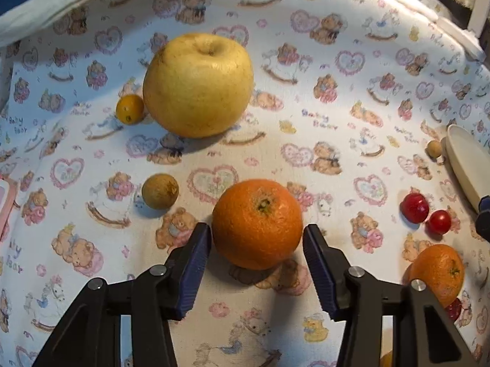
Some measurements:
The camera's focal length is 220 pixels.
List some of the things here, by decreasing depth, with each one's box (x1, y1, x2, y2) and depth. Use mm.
- small yellow tomato: [116, 94, 145, 125], 165 mm
- red cherry: [400, 193, 429, 224], 149 mm
- yellow apple: [143, 33, 254, 138], 133 mm

